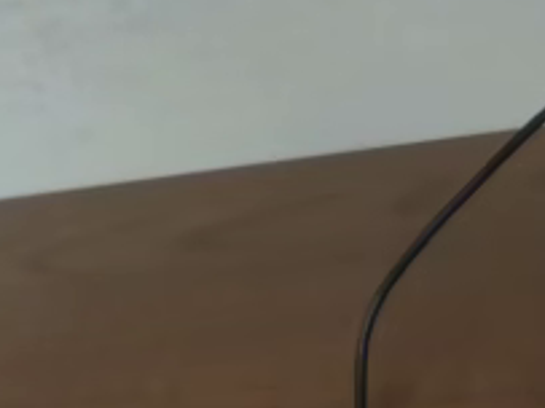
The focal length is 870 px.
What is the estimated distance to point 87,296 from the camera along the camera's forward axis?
20.34 inches

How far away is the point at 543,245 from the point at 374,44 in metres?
0.195

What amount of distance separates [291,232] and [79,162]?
19.7cm

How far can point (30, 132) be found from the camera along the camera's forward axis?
0.648 metres

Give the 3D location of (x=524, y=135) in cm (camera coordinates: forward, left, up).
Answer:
(57.5, -17.0, 4.6)

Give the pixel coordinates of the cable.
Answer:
(361, 385)

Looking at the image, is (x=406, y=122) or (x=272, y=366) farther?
(x=406, y=122)

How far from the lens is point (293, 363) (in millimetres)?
418

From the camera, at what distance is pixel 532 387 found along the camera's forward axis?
36.5 cm

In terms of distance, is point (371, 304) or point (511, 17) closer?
point (371, 304)

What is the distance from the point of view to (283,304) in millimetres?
467

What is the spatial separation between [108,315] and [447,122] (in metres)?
0.271

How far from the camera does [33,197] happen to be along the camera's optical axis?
668mm

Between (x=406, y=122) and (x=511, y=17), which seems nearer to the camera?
(x=511, y=17)

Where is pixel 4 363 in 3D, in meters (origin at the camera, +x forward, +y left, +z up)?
(0.472, 0.141, -0.085)

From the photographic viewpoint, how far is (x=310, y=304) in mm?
462

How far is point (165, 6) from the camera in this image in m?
0.594

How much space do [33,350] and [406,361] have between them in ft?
0.672
